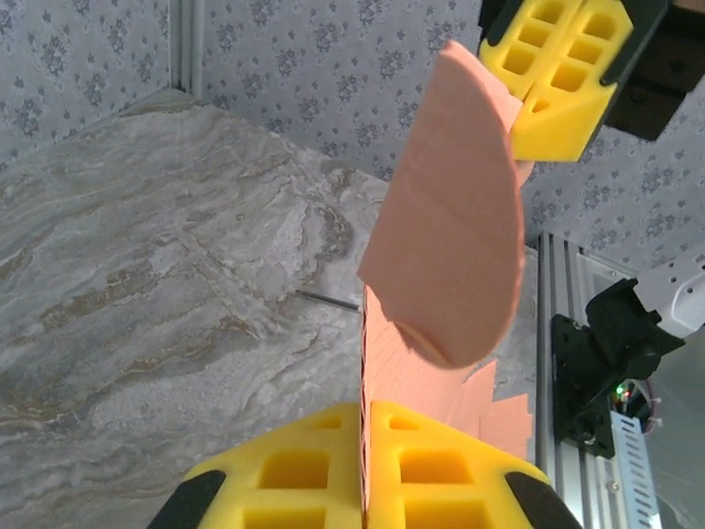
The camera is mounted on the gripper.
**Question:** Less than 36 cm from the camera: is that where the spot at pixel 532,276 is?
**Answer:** No.

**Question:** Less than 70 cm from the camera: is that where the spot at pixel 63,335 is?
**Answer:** Yes.

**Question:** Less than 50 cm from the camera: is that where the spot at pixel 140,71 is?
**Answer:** No.

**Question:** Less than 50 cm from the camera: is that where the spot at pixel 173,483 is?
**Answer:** Yes.

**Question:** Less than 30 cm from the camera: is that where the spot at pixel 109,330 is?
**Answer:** No.

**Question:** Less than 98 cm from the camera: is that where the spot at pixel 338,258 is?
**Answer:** Yes.

